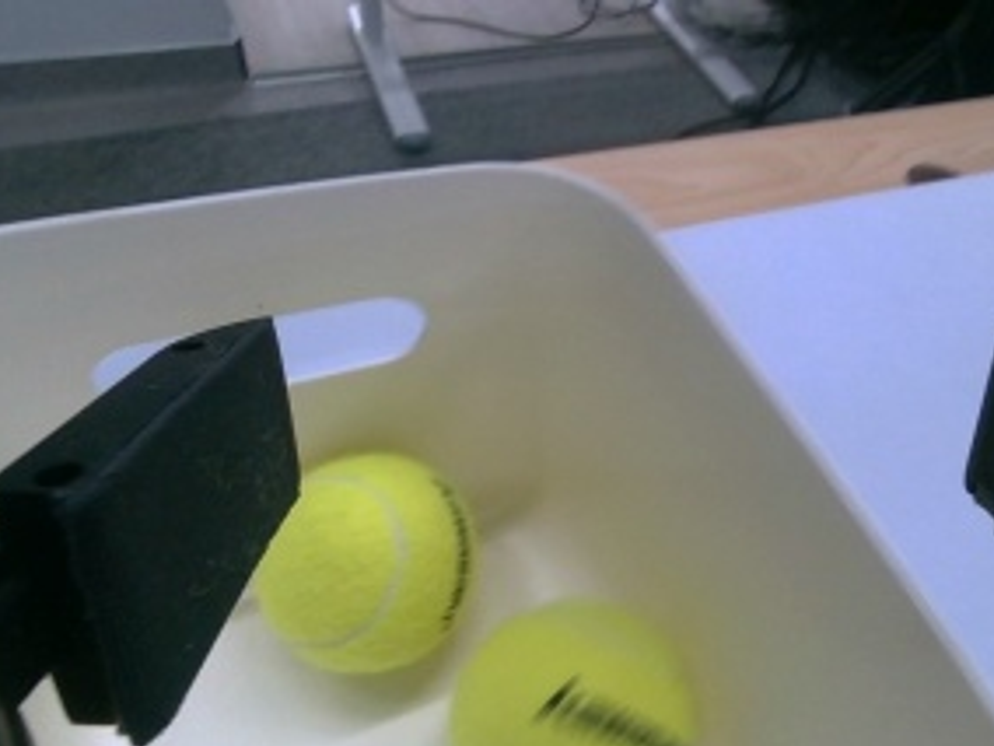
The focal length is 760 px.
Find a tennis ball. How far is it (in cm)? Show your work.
Location: (365, 565)
Edges: (320, 667), (420, 466)
Size in the image = sqrt((420 - 320)**2 + (667 - 466)**2) = 225 px
Real size ~ 6.3 cm
Distance from the camera = focal length * real size / size in the image = 760 * 6.3 / 225 = 21.3 cm
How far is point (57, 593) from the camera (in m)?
0.061
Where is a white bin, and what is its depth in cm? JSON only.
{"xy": [572, 394], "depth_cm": 23.3}
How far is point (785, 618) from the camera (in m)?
0.168
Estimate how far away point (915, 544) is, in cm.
31.1
